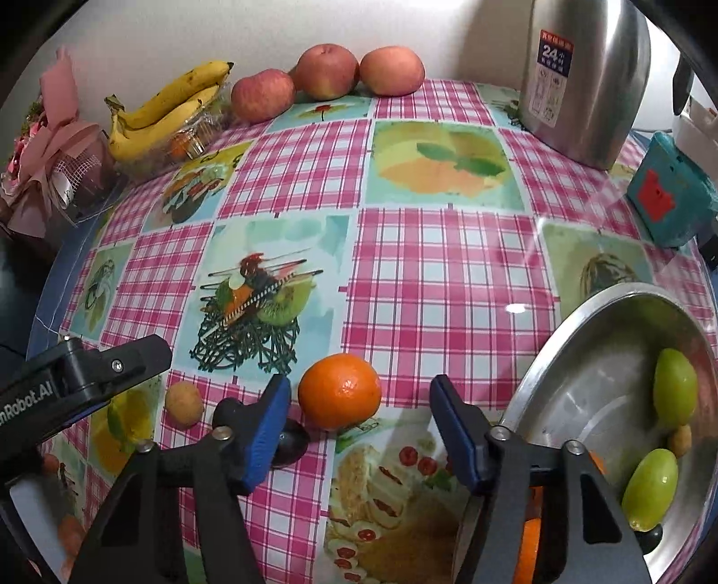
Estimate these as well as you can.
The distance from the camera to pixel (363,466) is 12.1 centimeters.
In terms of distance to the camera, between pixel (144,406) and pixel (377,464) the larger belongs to pixel (144,406).
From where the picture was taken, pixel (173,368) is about 16.0 centimeters away.
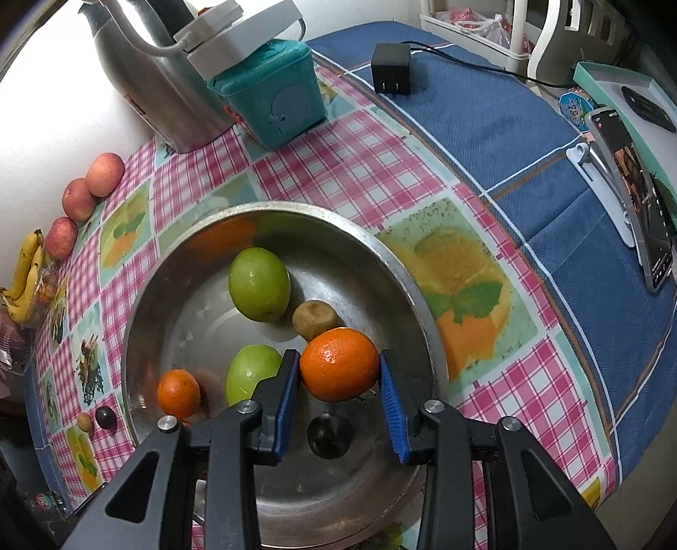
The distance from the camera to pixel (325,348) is 10.7 centimeters.
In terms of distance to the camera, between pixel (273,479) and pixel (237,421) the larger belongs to pixel (273,479).
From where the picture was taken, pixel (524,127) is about 18.5 centimeters away.
